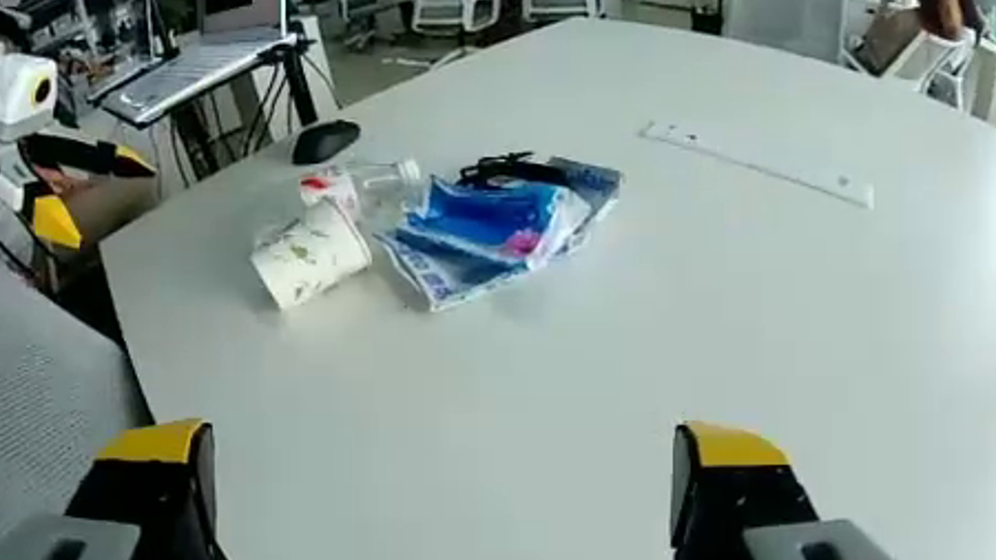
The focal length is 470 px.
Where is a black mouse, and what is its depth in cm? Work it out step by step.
Position in the image: (326, 140)
Endpoints: (292, 156), (358, 124)
Size in pixels = √((358 − 292)² + (156 − 124)²) = 73 px
True size ≈ 9.9 cm
Distance from the camera = focal length × true size ÷ size in pixels = 470 × 9.9 ÷ 73 = 63.7 cm
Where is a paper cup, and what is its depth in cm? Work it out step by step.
Position in the image: (310, 255)
Endpoints: (266, 282), (354, 227)
Size in pixels = √((354 − 266)² + (282 − 227)²) = 104 px
True size ≈ 8.0 cm
Distance from the camera = focal length × true size ÷ size in pixels = 470 × 8.0 ÷ 104 = 36.2 cm
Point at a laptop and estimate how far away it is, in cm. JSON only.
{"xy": [242, 12], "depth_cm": 65.9}
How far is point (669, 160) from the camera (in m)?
0.46
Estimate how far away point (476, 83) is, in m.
0.75
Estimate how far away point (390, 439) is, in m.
0.25
